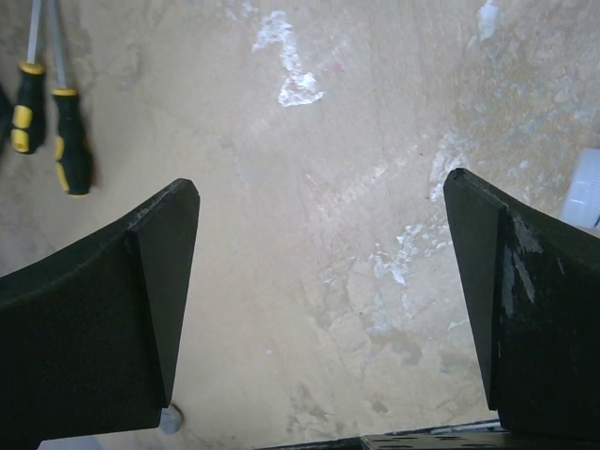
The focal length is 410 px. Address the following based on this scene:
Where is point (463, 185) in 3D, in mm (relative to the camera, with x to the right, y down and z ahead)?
(50, -12, 121)

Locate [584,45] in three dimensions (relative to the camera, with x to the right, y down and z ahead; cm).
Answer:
(12.7, -8.0, 17.6)

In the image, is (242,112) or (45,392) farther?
(242,112)

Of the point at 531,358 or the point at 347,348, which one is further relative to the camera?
the point at 347,348

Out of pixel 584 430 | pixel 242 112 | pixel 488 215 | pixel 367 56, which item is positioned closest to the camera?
pixel 584 430

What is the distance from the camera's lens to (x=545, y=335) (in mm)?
80

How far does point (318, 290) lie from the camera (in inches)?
11.01

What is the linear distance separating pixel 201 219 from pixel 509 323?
272 millimetres

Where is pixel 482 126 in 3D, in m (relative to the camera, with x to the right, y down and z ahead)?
(0.094, -0.051, 0.205)

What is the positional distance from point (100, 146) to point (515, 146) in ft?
1.16

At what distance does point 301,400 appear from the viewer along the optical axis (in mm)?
305

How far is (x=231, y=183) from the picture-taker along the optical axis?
30.7 cm

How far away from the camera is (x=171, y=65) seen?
322 mm

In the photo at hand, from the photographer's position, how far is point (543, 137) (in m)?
0.19

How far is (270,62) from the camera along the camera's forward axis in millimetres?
270

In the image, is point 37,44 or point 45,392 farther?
point 37,44

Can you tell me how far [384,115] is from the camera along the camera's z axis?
0.764 ft

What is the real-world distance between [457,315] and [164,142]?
260 millimetres

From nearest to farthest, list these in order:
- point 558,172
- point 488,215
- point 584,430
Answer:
1. point 584,430
2. point 488,215
3. point 558,172

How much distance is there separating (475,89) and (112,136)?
0.31m

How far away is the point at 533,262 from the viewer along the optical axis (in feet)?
0.27

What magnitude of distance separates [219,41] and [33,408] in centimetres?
27.3

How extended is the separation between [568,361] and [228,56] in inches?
10.94
